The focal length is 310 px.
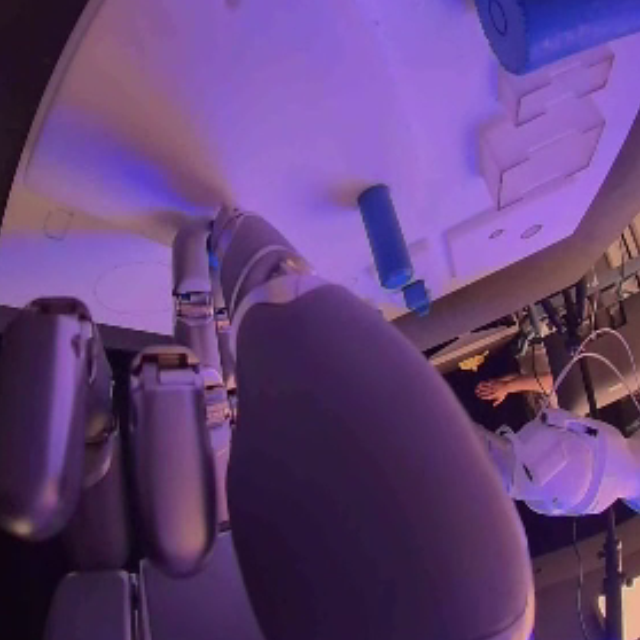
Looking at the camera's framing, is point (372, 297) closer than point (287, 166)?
No

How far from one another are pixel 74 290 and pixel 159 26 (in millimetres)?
145

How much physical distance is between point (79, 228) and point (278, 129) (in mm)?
100

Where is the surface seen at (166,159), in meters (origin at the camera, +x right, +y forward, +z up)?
(-0.059, 0.106, 0.051)

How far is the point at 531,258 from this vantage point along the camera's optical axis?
0.345 meters

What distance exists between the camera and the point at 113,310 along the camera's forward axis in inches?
7.33

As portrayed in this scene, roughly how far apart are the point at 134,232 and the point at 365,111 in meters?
0.116

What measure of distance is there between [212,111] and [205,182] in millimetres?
32

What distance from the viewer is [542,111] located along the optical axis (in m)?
0.111

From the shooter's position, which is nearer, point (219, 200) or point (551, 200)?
point (219, 200)

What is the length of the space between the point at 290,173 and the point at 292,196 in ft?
0.047

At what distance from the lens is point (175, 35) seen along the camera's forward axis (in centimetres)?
7.0

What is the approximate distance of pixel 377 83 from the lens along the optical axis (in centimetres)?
10.4

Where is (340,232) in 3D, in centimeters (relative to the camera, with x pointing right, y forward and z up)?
(1.3, 18.8, 4.3)

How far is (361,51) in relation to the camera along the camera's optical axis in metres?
0.092

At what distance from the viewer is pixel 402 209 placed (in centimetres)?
18.3

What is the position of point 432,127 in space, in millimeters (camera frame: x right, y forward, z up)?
(53, 129, 72)

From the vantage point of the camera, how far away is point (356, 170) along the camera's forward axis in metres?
0.144

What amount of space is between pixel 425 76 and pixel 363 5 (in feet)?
0.126

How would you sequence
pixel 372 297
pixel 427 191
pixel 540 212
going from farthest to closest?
pixel 372 297, pixel 540 212, pixel 427 191

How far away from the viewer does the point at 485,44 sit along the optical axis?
0.094 m

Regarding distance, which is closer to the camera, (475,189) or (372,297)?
(475,189)

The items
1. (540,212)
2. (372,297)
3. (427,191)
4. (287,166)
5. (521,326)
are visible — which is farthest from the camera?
(521,326)
